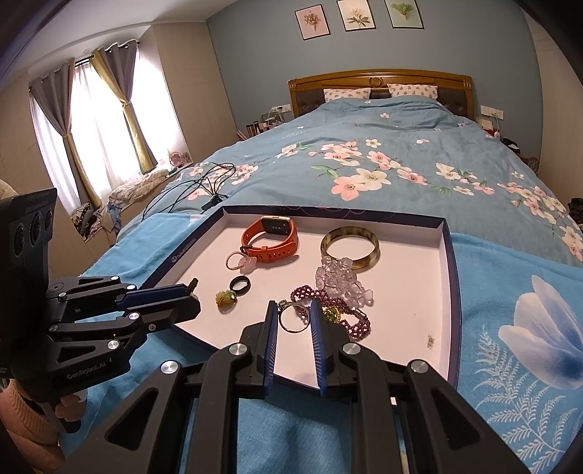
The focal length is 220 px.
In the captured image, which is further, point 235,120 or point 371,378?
point 235,120

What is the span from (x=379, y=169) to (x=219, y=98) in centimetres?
265.9

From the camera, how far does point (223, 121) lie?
2384 mm

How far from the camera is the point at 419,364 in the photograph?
0.214 feet

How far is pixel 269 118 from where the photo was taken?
7.419 feet

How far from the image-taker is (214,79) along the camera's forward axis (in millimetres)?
2036

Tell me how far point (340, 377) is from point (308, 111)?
2379mm

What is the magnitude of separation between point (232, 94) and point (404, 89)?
2.058 metres

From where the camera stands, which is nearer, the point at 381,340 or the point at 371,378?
the point at 371,378

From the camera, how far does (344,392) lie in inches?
2.61

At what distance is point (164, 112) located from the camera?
1847 millimetres

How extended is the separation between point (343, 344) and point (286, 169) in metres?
0.551

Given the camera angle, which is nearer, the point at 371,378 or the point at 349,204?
the point at 371,378

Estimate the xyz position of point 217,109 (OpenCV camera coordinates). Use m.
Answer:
(-0.931, -1.775, 2.256)

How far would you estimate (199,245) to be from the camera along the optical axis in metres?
0.286

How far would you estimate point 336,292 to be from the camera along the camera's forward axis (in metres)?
0.188

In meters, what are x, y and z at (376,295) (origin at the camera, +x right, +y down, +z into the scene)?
(0.072, 0.037, 0.182)

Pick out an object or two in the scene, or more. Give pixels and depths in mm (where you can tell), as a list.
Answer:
- purple bracelet [349,321]
- tray [452,277]: 149 mm
- silver ring [291,321]
